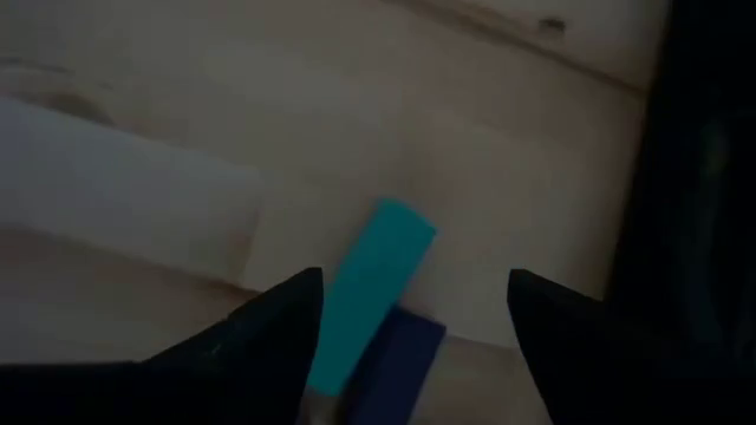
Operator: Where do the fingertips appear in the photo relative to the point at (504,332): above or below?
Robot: Above.
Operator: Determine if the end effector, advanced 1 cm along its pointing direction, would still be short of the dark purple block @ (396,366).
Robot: Yes.
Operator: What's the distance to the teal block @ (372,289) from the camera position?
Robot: About 14.5 cm.
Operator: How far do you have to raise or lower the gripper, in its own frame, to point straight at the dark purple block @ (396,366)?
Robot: Down: 5.4 cm.
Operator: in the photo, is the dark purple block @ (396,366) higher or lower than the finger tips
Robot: Lower.
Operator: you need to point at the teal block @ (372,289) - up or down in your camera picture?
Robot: Down.
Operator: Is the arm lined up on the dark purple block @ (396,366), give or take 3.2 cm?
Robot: No.
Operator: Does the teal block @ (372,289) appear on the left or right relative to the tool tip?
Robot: Left.
